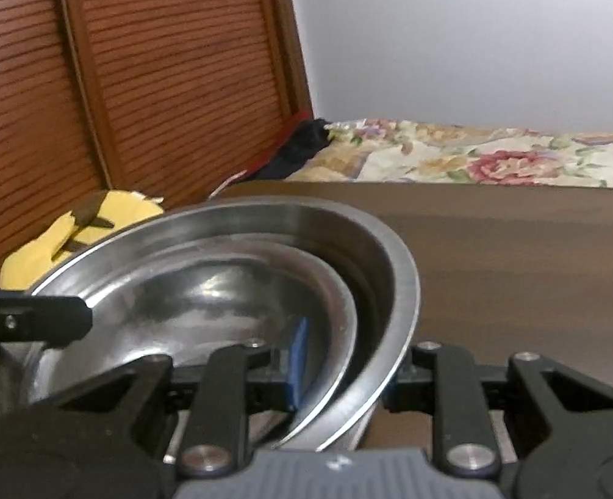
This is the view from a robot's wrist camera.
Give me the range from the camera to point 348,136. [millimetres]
It's roughly 1458 millimetres from the lens.
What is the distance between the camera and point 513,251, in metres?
Its depth is about 0.331 metres.
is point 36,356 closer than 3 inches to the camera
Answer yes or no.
No.
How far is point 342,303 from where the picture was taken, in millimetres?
I'd say 153 millimetres.
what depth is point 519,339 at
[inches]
I'd estimate 9.8 inches.
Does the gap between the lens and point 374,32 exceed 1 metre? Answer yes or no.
Yes.
